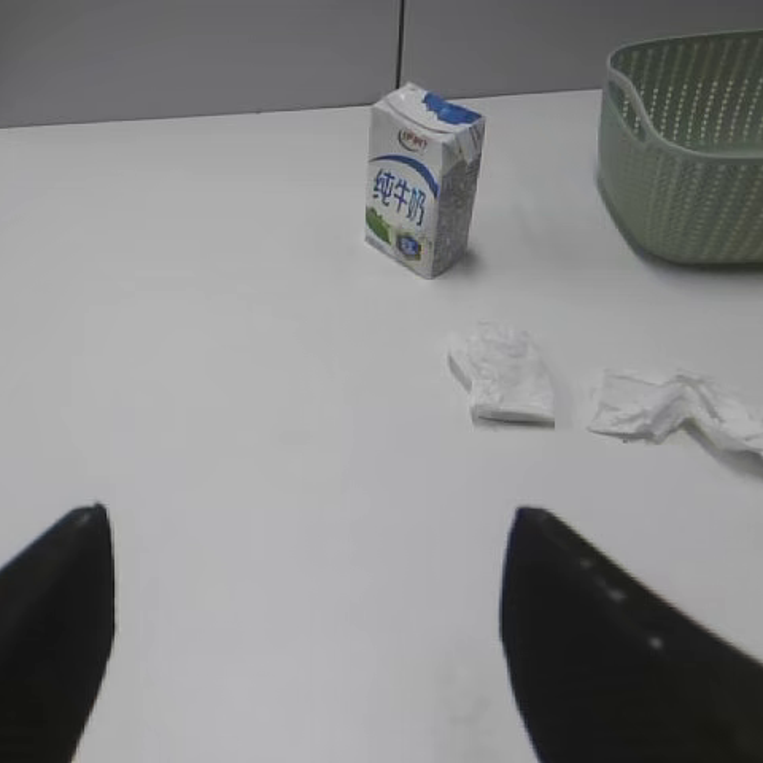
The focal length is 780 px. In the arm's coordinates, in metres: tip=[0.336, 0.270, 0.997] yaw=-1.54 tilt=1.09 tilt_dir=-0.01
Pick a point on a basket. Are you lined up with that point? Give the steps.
Basket: pixel (703, 161)
Spot straight below the gripper: below the picture
Gap right in the picture ≈ 0.250 m
Gap up in the picture ≈ 0.343 m
Picture right, in the arm's axes = (cos(yaw), sin(yaw)) = (cos(-1.54), sin(-1.54)) = (0.031, -1.000)
Picture up, in the arm's axes = (-sin(yaw), cos(yaw)) = (1.000, 0.031)
Move = gap right * picture right + gap up * picture up = 0.250 * (0.031, -1.000) + 0.343 * (1.000, 0.031) = (0.351, -0.239) m
Goal = tip + move = (0.336, 0.270) + (0.351, -0.239) = (0.687, 0.031) m
Length of the move = sqrt(0.351^2 + (-0.239)^2) = 0.425 m
Lined up (within 0.02 m)? 0.425 >= 0.02, so no
